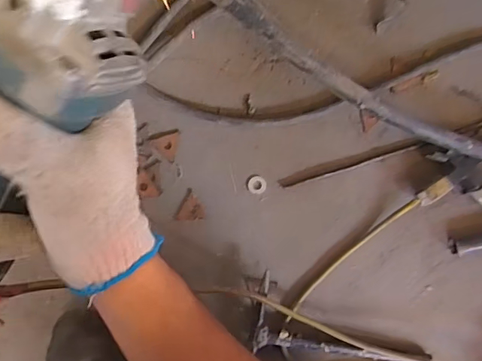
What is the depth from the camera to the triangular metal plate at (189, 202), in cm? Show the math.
Edges: (189, 187), (189, 221)
True span across the view ≈ 4.4 cm
Span in the image = 221 - 187 = 34 px
Focal length ≈ 440 px
Distance from the camera = focal length * true span / span in the image = 440 * 4.4 / 34 = 56.9 cm
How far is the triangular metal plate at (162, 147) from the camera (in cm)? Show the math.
Edges: (171, 130), (171, 162)
True span across the view ≈ 4.2 cm
Span in the image = 162 - 130 = 32 px
Distance from the camera = focal length * true span / span in the image = 440 * 4.2 / 32 = 57.8 cm
